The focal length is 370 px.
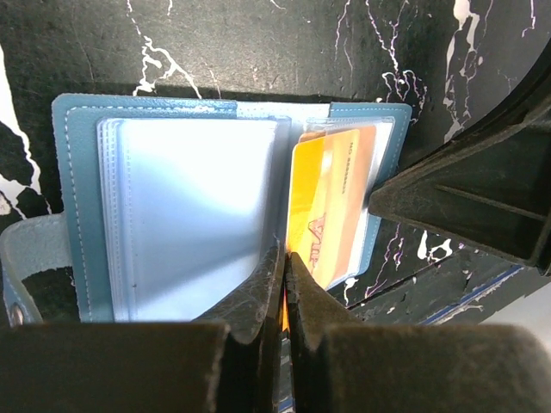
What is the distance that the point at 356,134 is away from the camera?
0.17 metres

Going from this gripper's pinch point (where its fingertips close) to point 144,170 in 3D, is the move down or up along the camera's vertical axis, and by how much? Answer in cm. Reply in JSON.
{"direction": "up", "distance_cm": 3.2}

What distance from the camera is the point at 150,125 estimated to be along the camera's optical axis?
132 millimetres

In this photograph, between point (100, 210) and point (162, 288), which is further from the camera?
point (162, 288)

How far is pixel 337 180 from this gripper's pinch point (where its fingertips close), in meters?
0.05

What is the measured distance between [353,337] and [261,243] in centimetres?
14.7

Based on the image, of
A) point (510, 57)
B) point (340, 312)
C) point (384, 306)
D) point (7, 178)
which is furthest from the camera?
point (384, 306)

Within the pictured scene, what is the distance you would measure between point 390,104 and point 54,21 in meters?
0.14

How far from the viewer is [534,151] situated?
15.3cm

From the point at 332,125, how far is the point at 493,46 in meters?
0.11

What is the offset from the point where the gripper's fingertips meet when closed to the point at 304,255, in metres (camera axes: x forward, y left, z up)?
(0.043, -0.012, -0.006)

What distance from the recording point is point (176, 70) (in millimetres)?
131

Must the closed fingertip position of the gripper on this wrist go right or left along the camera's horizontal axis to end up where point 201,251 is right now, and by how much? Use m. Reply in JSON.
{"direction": "left", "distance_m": 0.036}

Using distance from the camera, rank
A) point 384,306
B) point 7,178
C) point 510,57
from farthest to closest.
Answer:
point 384,306, point 510,57, point 7,178

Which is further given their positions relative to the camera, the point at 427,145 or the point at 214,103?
the point at 427,145

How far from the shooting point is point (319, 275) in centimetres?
20.7

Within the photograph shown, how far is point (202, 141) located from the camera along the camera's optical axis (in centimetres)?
14.3

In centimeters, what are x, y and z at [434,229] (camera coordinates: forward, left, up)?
(18.4, -8.0, -1.1)

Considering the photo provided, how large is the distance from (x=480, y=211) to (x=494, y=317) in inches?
11.18

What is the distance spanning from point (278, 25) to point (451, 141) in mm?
99

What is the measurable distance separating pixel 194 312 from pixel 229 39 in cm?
12.2

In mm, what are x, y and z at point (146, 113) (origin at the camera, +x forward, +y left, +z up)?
(132, 45, 33)

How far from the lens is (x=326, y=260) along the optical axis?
0.669ft

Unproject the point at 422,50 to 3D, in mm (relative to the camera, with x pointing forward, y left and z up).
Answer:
(178, -72, 76)

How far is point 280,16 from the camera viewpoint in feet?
0.46

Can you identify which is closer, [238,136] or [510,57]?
[238,136]

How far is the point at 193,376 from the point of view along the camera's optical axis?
3.5 cm
